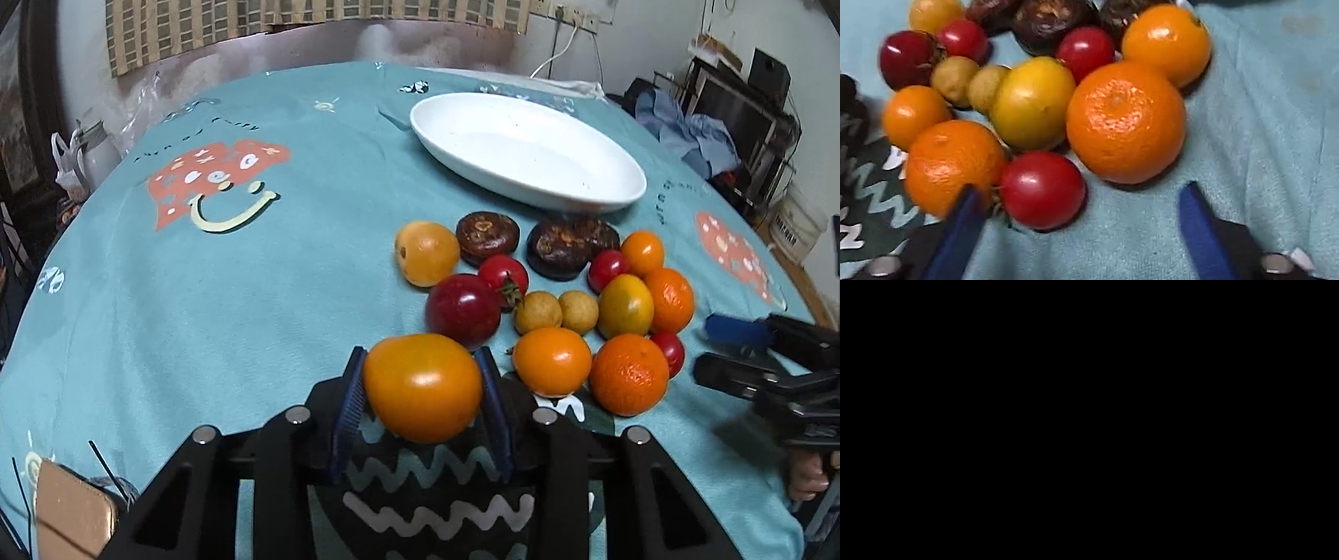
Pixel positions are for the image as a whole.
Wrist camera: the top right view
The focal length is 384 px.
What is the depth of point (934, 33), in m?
0.236
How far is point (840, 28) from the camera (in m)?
0.302
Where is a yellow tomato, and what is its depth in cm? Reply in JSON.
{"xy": [1032, 102], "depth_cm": 15.2}
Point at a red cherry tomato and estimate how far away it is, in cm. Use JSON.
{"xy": [1041, 190], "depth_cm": 13.3}
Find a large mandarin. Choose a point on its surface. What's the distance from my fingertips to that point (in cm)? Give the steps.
Where the fingertips would meet: pixel (1084, 197), depth ~ 12.9 cm
Large mandarin: pixel (1124, 122), depth ~ 13.1 cm
Forward = object depth - fingertip depth = 13.1 - 12.9 = 0.2 cm
Right of the fingertips ~ 1.4 cm
Down from the fingertips ~ -2.6 cm
Straight-line distance = sqrt(forward**2 + right**2 + down**2) = sqrt(0.2**2 + 1.4**2 + (-2.6)**2) = 3.0 cm
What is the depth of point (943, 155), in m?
0.141
